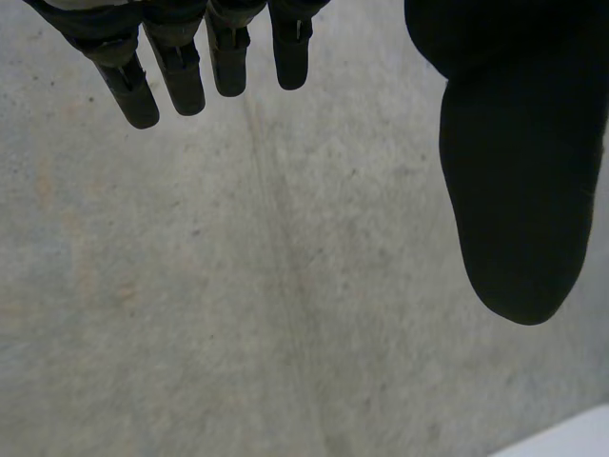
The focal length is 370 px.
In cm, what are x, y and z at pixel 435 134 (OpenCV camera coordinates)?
(29.6, -22.1, 85.0)

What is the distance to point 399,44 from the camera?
88.5 centimetres

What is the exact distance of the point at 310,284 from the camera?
25.97 inches

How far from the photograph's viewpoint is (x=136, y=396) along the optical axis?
53.0 cm

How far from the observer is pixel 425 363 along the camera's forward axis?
0.69 metres

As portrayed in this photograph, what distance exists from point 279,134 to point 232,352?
15.93 inches

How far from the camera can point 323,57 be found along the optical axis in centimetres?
79.8

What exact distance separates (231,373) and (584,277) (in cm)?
84.2

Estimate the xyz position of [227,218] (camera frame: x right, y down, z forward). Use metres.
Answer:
(-0.133, -0.023, 0.643)

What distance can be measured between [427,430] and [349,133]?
580 millimetres

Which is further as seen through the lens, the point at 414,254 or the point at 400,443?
the point at 414,254

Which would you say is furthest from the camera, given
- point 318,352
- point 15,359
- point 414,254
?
point 414,254

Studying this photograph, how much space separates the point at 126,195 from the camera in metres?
0.60

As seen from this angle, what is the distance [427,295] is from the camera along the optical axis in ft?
2.39

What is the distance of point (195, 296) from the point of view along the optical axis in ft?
1.94

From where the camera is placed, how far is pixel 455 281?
759mm

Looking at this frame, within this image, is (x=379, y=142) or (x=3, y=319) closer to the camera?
(x=3, y=319)

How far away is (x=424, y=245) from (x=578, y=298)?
0.42 meters

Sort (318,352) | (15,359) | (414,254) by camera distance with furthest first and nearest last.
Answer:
(414,254) > (318,352) > (15,359)

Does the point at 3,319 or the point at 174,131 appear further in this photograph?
the point at 174,131

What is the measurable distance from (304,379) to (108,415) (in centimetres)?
28.9

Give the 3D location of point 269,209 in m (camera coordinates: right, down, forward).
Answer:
(-0.064, -0.039, 0.672)

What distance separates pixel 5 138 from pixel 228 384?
1.662ft
